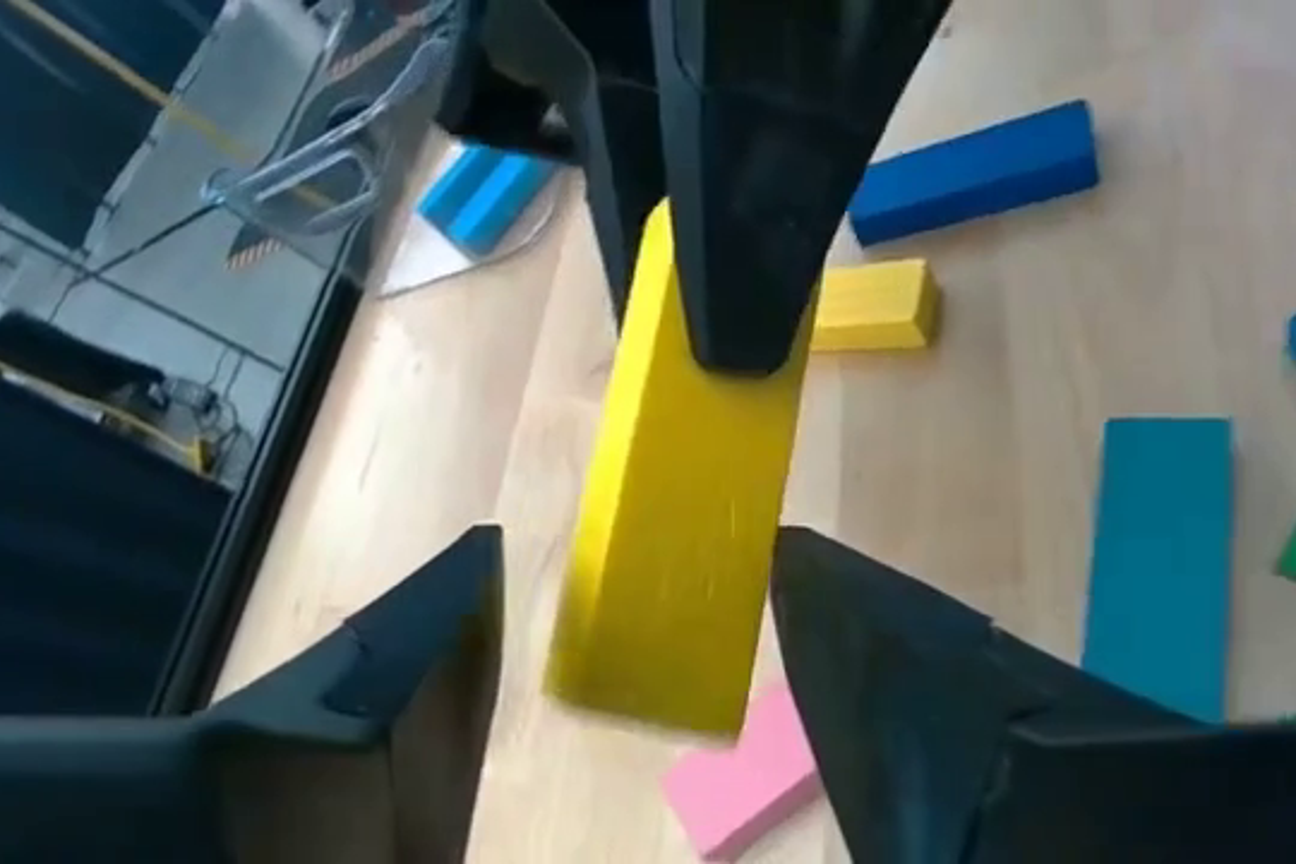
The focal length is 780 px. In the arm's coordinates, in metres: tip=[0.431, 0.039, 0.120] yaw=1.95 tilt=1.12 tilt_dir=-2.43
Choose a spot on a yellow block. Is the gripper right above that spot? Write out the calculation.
Yellow block: at (656, 637)
Spot straight below the gripper: (634, 574)
Offset right in the image ≈ 0.004 m
Offset up in the image ≈ -0.010 m
Image right, in the arm's axes = (cos(yaw), sin(yaw)) = (cos(1.95), sin(1.95)) = (-0.370, 0.929)
Image up, in the arm's axes = (-sin(yaw), cos(yaw)) = (-0.929, -0.370)
Move = offset right × image right + offset up × image up = 0.004 × (-0.370, 0.929) + (-0.010) × (-0.929, -0.370) = (0.008, 0.007) m
New position = tip + move = (0.431, 0.039) + (0.008, 0.007) = (0.439, 0.046) m
Length of the move = √(0.008² + 0.007²) = 0.011 m
Lined up (within 0.02 m)? 0.011 < 0.02, so yes
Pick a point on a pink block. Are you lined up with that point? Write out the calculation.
Pink block: at (740, 788)
Spot straight below the gripper: (634, 574)
Offset right in the image ≈ -0.033 m, ignoring height (the point only appears right of the landing spot because of the viewpoint)
Offset up in the image ≈ -0.001 m
Image right, in the arm's axes = (cos(yaw), sin(yaw)) = (cos(1.95), sin(1.95)) = (-0.370, 0.929)
Image up, in the arm's axes = (-sin(yaw), cos(yaw)) = (-0.929, -0.370)
Move = offset right × image right + offset up × image up = -0.033 × (-0.370, 0.929) + (-0.001) × (-0.929, -0.370) = (0.013, -0.030) m
New position = tip + move = (0.431, 0.039) + (0.013, -0.030) = (0.444, 0.009) m
Length of the move = √(0.013² + (-0.030)²) = 0.033 m
Lined up (within 0.02 m)? 0.033 ≥ 0.02, so no
